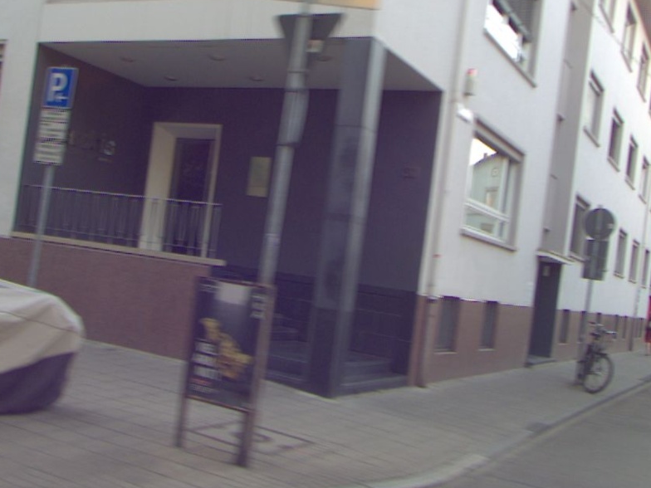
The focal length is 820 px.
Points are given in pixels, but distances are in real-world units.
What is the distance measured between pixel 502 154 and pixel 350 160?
248 inches

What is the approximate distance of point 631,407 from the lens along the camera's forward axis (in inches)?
573

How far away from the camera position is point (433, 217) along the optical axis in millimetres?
11778

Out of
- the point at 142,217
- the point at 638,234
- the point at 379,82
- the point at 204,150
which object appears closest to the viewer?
the point at 379,82

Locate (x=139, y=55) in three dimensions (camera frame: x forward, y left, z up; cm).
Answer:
(1157, 264, 258)

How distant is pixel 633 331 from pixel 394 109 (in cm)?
2451

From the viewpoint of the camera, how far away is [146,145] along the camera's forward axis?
1399 cm

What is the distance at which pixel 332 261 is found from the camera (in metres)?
9.46

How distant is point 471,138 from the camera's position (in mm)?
12831

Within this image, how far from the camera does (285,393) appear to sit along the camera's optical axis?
30.7 feet

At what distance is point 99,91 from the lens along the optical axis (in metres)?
13.1

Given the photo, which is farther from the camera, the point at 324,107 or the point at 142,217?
the point at 142,217

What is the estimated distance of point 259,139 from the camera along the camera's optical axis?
1295 centimetres

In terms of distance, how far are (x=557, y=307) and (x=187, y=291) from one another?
12073mm

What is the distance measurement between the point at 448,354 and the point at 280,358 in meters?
4.06

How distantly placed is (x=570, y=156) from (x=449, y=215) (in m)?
8.75

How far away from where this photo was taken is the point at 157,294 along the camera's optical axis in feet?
34.3

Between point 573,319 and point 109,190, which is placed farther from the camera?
point 573,319

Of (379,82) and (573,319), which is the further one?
(573,319)

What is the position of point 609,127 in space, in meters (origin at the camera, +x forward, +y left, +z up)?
(23.86, -8.03, 3.18)

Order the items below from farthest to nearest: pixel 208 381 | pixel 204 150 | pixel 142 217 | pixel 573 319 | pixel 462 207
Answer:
pixel 573 319 → pixel 204 150 → pixel 142 217 → pixel 462 207 → pixel 208 381

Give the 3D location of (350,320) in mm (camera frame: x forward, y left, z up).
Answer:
(9599, -290, -862)

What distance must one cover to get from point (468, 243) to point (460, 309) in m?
1.04
